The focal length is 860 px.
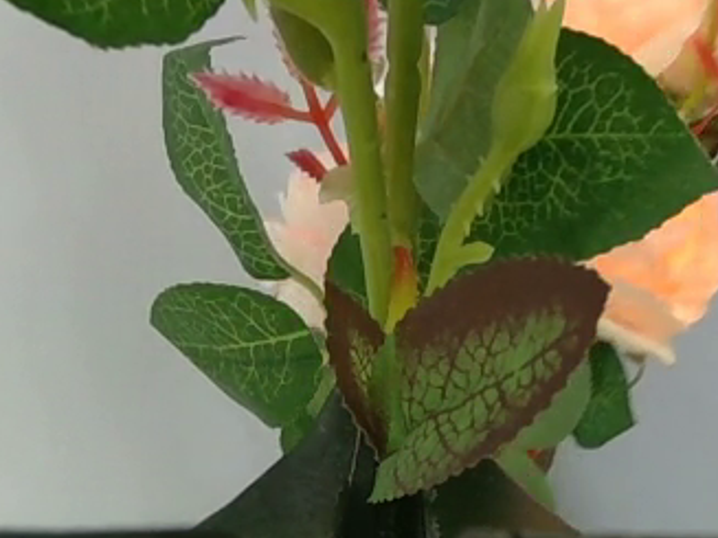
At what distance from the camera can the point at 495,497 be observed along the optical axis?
0.086 meters

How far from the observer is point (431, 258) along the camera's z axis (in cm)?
11.5

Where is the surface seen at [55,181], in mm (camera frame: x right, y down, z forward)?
(-131, -38, 378)

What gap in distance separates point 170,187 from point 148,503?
21.4 cm

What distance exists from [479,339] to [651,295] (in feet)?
0.379

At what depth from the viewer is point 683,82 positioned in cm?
20.3

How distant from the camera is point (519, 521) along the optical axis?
80 mm

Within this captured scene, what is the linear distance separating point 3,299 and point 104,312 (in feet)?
0.153

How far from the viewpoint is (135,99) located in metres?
0.370

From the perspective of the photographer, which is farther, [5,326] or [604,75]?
[5,326]

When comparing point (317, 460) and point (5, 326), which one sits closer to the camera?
point (317, 460)

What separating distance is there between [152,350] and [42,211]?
0.327 ft

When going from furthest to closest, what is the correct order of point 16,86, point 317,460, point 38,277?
point 38,277 → point 16,86 → point 317,460

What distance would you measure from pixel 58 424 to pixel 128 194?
0.461 feet

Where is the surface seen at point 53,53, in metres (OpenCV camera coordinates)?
(-0.121, -0.086, 0.347)

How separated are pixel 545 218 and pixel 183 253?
32.7cm

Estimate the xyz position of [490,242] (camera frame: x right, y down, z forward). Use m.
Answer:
(0.018, -0.004, 0.117)

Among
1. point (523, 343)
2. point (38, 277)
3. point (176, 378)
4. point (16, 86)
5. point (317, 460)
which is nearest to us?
point (523, 343)

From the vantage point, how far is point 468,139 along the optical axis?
11.5 centimetres

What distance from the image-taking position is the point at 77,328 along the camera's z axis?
425mm

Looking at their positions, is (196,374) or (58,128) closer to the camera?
(58,128)

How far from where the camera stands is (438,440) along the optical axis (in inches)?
3.13

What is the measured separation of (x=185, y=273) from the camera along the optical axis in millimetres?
430
